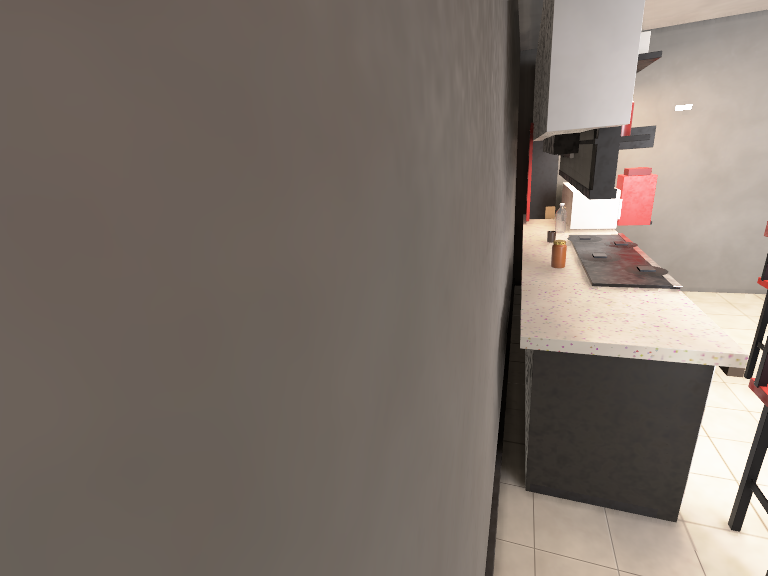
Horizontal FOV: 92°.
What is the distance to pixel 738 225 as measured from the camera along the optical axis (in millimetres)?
3935

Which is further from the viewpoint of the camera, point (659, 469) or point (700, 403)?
point (659, 469)

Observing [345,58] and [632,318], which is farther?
[632,318]

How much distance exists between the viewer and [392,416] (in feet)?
0.92

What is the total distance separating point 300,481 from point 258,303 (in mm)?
85

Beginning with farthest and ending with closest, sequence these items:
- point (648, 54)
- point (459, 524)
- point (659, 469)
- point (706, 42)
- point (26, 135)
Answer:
point (706, 42) → point (659, 469) → point (648, 54) → point (459, 524) → point (26, 135)

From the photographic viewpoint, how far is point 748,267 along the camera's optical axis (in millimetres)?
4029

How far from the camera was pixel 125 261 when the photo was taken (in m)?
0.09

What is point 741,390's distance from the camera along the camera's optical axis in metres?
2.60

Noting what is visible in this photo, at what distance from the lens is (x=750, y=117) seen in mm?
3622

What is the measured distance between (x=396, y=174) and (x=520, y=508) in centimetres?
213.7

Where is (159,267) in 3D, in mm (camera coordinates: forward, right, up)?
(94, -57, 5)

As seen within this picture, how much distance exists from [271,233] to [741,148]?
17.332 feet

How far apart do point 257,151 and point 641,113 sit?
16.368ft

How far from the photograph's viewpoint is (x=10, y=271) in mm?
67

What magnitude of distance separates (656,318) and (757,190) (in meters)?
3.49

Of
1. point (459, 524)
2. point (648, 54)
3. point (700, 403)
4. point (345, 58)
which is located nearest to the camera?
point (345, 58)

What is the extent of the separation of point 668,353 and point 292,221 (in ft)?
5.86

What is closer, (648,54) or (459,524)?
(459,524)

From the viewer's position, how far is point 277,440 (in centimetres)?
14.5

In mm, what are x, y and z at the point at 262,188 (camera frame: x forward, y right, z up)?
(130, -43, 35)

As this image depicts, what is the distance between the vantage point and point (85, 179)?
7.8 centimetres

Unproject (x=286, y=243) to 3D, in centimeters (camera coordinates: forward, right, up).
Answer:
(14.5, -3.8, 1.7)
